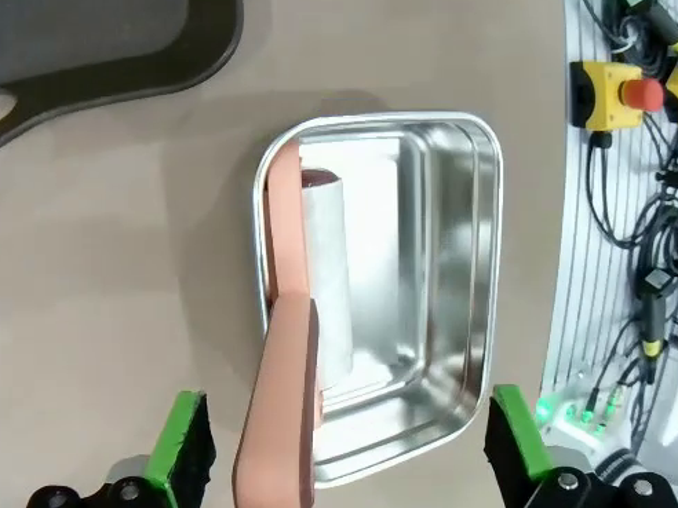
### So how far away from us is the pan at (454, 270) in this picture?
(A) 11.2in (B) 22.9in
(A) 11.2in

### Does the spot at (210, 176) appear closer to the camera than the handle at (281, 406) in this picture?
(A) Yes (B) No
(B) No

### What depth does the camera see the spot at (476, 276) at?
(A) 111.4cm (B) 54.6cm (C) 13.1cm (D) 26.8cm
(D) 26.8cm

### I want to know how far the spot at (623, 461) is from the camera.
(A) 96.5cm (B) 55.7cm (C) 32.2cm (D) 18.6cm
(B) 55.7cm

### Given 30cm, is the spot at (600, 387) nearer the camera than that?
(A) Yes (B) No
(B) No

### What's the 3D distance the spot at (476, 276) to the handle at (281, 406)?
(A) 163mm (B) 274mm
(A) 163mm

